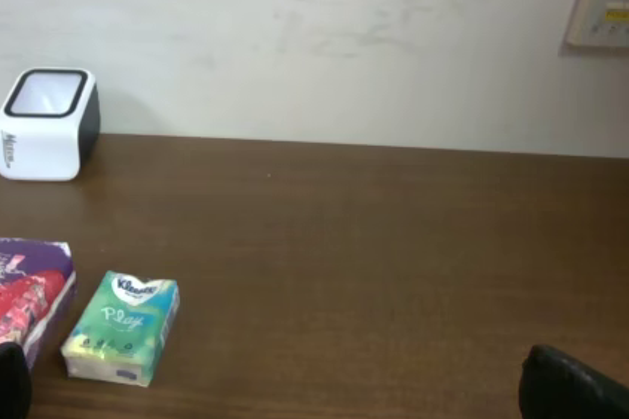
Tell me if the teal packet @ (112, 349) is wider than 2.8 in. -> no
